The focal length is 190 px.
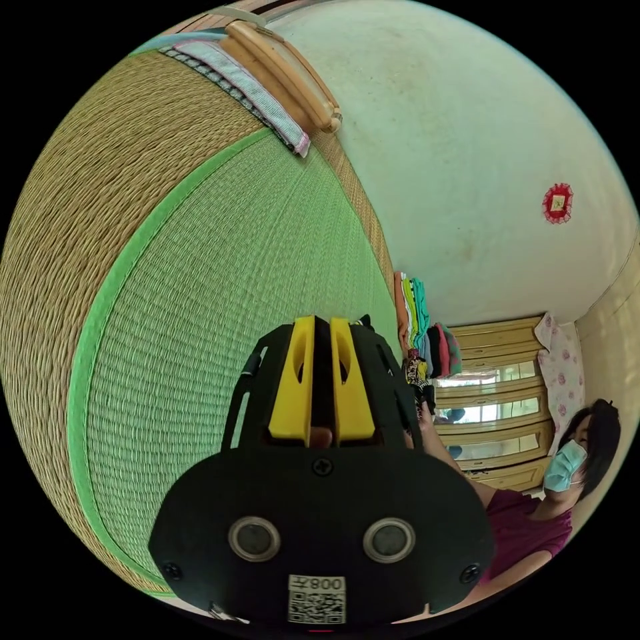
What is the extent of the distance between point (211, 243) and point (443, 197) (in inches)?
41.68

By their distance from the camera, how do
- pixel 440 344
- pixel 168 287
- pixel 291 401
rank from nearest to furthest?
pixel 291 401 < pixel 168 287 < pixel 440 344

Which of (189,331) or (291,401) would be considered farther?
(189,331)

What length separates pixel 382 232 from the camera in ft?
3.171

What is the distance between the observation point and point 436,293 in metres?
1.477

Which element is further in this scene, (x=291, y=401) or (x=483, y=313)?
(x=483, y=313)

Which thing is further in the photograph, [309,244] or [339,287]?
[339,287]

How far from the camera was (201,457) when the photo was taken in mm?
120

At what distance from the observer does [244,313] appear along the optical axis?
184 mm

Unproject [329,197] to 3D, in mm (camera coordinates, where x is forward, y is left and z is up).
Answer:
(409, -18, 320)

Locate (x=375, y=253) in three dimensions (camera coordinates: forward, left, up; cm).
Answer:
(77.3, -23.6, 31.4)

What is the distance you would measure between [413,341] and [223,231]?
1.264m

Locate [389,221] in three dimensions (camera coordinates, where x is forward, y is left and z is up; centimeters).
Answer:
(92.2, -37.6, 58.0)

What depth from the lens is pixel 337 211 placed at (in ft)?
1.463

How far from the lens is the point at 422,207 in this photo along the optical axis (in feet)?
2.567

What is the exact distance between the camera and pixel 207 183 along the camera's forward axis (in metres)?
0.141

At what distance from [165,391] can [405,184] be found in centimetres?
105.6

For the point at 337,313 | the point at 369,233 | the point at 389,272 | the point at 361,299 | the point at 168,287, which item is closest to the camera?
the point at 168,287

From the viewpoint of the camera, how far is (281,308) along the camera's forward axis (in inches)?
9.30

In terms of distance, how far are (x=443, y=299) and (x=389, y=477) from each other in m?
1.890

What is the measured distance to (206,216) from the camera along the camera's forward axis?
14.5 cm

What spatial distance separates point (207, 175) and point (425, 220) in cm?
108.4

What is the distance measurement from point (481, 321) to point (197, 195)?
2.635m
